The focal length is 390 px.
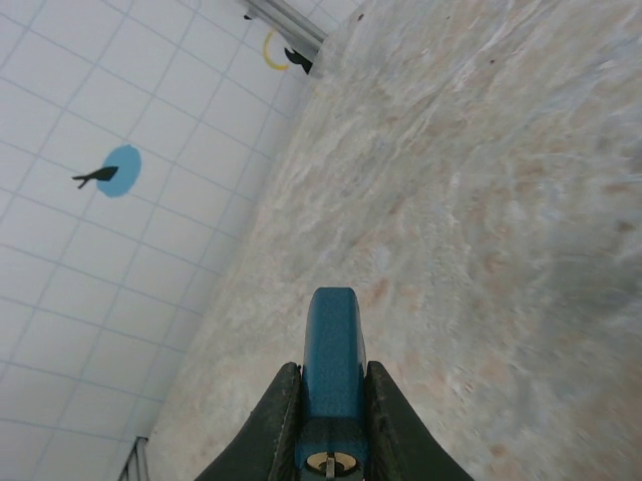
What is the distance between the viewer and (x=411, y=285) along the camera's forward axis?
223 millimetres

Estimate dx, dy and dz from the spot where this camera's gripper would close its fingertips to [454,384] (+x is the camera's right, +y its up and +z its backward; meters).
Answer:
(0.055, -0.028, -0.077)

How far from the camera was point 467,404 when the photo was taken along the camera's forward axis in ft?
0.532

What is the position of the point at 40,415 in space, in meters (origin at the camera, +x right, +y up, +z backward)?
(-0.392, -0.241, -0.536)

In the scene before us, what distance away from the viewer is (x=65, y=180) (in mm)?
555

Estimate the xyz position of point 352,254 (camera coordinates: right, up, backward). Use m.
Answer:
(0.021, -0.010, -0.293)

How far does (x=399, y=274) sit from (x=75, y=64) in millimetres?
589

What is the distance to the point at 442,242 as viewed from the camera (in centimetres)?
21.7

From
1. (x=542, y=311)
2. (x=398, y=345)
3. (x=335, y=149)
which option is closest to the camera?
(x=542, y=311)

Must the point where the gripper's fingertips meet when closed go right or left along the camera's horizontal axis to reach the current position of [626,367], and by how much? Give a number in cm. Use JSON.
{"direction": "right", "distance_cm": 9.2}

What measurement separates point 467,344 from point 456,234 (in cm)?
6.1

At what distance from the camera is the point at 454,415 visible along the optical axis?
16.5 cm

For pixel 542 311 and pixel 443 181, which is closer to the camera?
pixel 542 311

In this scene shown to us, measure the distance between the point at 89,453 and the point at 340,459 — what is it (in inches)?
25.76

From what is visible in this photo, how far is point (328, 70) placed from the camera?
57.4cm

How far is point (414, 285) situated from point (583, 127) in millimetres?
110

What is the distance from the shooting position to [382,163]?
312mm

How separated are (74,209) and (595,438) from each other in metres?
0.633

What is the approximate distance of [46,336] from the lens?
54.1cm

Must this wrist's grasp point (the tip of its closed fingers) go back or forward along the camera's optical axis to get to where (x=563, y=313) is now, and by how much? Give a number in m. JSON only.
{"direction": "forward", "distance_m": 0.050}

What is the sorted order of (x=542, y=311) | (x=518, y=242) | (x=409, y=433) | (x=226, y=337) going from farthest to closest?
(x=226, y=337) > (x=518, y=242) > (x=542, y=311) > (x=409, y=433)

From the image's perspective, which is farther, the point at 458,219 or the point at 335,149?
the point at 335,149

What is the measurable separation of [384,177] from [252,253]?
255 mm

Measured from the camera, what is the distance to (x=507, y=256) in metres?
0.177

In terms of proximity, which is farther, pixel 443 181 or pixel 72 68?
pixel 72 68

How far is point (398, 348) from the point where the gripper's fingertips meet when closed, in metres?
0.123

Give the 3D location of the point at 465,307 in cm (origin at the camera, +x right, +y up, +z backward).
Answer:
(6.6, -3.1, -18.4)
